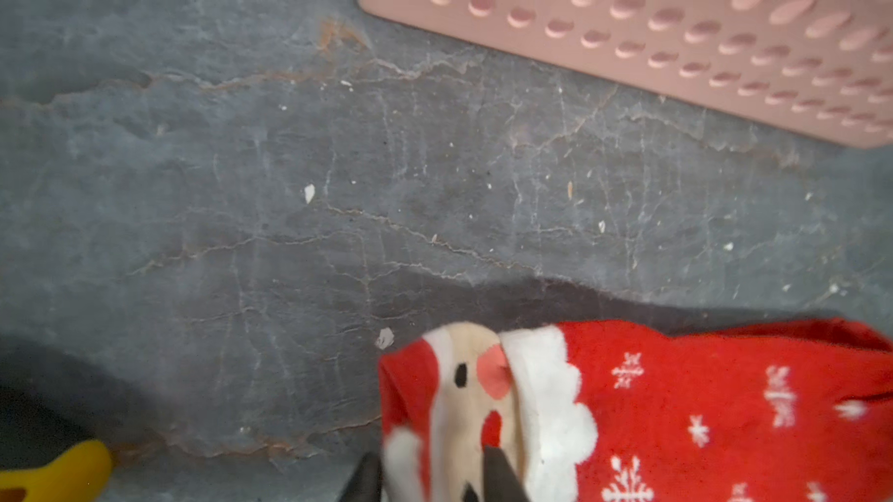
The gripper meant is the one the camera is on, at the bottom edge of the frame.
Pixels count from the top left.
* **fingertip plane to the pink perforated basket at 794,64:** 8.1 centimeters
* **Image vertical correction to aim the gripper at the pink perforated basket:** up
* **the pink perforated basket left-right relation to gripper:** right
* **gripper advance to level with the Santa sock at 663,438:** 3.2 centimeters
* **sideways alignment to the Santa sock at 663,438:** right: 9.5 centimeters
